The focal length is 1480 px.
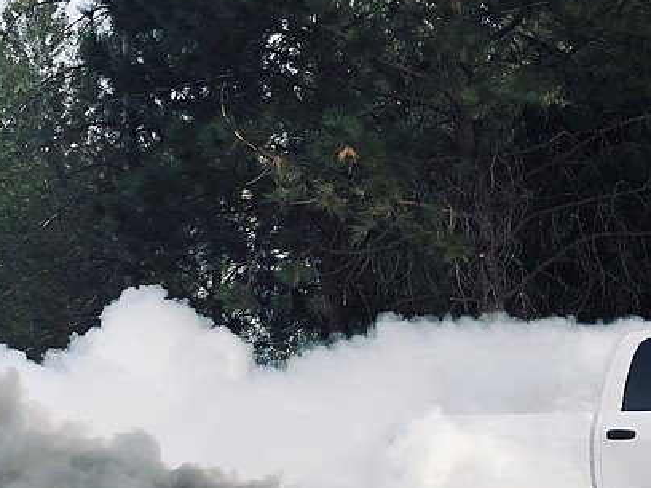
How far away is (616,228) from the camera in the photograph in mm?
21780

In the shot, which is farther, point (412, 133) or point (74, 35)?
point (74, 35)

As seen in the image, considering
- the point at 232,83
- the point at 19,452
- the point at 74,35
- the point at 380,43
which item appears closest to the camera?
the point at 19,452

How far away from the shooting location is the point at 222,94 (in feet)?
80.6

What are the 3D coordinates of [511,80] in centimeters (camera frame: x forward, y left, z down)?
(1947, -246, -216)

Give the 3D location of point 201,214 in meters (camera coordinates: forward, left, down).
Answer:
(26.31, 2.14, -0.51)

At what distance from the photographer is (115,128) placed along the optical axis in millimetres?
28808

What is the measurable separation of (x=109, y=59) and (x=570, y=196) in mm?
9317

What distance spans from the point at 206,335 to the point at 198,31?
9.89 m

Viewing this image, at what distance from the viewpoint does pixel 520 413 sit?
35.8 ft

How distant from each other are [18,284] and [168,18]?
12672mm

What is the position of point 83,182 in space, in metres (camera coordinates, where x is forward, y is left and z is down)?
(33.48, 5.28, -1.33)

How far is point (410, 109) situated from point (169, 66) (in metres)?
5.59

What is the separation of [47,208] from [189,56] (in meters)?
13.4

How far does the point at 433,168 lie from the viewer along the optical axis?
21.4m

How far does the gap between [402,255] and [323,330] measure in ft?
16.4

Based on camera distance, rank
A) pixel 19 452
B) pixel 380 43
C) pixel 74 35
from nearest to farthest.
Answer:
pixel 19 452, pixel 380 43, pixel 74 35

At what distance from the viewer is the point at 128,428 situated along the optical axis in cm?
1353

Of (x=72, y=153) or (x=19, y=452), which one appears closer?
(x=19, y=452)

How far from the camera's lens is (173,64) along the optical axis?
85.0ft

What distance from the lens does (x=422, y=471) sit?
1121 centimetres

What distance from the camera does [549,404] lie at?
36.5ft

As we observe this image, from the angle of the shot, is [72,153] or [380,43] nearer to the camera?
[380,43]
